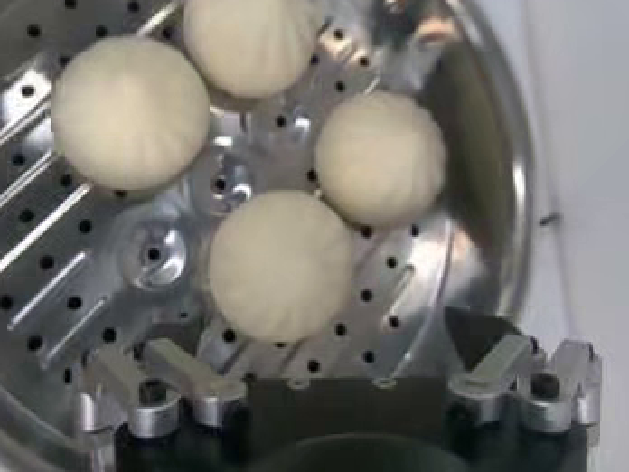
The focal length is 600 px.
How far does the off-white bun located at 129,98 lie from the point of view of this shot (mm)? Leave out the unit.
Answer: 268
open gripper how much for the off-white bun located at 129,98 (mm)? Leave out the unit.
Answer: 71
